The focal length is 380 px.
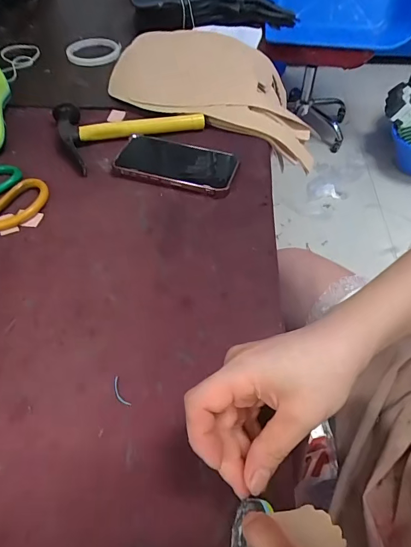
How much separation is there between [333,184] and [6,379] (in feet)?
4.63

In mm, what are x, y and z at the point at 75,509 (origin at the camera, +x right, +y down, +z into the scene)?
(-87, 158, 256)

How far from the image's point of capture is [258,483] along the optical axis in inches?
9.25

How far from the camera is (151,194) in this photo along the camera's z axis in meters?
0.46

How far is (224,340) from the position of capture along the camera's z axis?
33.8 centimetres

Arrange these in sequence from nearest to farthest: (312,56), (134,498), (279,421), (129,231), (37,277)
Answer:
(279,421) → (134,498) → (37,277) → (129,231) → (312,56)

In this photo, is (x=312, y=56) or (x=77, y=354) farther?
(x=312, y=56)

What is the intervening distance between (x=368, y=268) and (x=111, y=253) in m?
1.04

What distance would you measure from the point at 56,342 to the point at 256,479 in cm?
20.4

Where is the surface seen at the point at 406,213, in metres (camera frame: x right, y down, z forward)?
(0.732, -0.220, 1.390)

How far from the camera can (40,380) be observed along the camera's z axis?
0.31 m

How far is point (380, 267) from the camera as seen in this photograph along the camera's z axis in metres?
1.22

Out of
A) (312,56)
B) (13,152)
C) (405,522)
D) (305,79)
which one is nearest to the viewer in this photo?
(405,522)

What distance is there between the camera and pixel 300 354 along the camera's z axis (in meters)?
0.23

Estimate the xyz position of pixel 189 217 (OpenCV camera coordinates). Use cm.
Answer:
(-1.8, -6.3, 43.0)

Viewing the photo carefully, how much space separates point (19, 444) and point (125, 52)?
22.05 inches

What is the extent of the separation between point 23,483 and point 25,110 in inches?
19.80

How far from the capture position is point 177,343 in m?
0.34

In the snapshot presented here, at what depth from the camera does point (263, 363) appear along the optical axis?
0.757ft

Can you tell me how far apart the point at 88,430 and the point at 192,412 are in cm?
10.9

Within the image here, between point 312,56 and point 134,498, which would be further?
point 312,56

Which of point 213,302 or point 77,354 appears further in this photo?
point 213,302

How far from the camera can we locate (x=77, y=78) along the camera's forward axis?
0.62m
